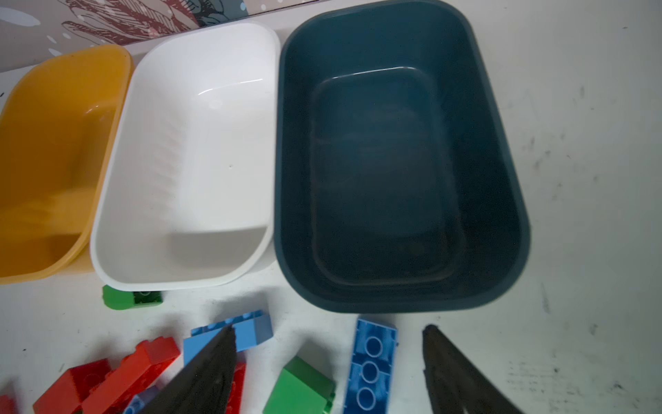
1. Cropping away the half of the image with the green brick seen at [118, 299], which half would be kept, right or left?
right
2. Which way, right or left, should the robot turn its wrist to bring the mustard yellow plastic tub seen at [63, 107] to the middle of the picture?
left
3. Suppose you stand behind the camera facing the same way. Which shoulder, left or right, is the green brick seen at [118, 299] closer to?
left
